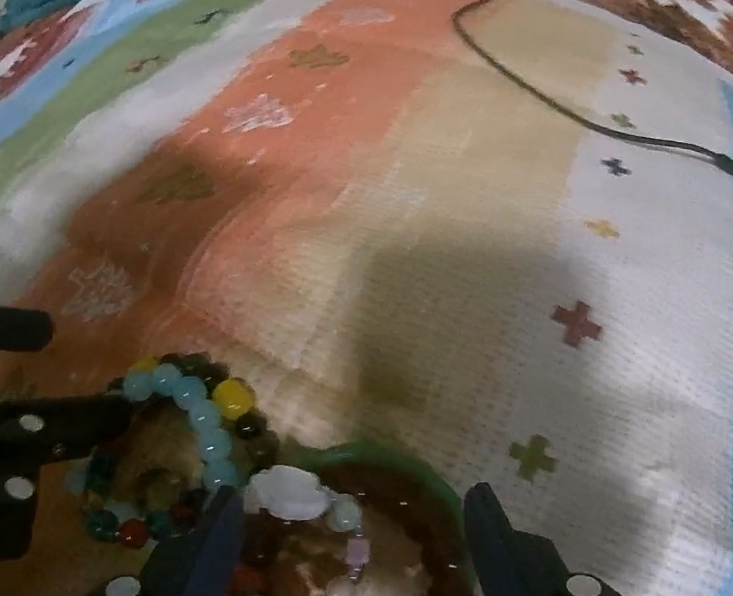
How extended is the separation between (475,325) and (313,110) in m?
0.15

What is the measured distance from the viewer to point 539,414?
15.0 cm

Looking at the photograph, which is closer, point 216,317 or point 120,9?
point 216,317

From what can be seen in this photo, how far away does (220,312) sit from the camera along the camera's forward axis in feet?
0.59

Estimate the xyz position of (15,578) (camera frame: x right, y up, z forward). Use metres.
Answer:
(-0.135, -0.099, 0.119)

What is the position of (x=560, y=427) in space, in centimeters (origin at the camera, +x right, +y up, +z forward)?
(6.6, -4.2, 14.6)

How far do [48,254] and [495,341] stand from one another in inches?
8.38

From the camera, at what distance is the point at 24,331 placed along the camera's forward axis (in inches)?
6.17

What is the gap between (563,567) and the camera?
0.245 feet

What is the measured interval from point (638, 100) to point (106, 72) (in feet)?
1.28

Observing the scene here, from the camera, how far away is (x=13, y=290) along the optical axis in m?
0.19

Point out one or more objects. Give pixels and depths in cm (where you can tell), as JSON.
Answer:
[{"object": "black cable", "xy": [594, 121]}, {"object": "white charm", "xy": [290, 490], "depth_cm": 12.5}, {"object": "pale blue bead bracelet", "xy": [202, 418]}, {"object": "green bangle", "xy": [408, 463]}]

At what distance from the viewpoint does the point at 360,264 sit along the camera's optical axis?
18.8 cm

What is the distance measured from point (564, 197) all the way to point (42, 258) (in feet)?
0.84

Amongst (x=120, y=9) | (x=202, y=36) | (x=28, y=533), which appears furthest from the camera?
(x=120, y=9)

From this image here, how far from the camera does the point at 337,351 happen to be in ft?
0.55

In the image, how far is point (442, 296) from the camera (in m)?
0.18

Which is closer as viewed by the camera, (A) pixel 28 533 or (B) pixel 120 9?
(A) pixel 28 533
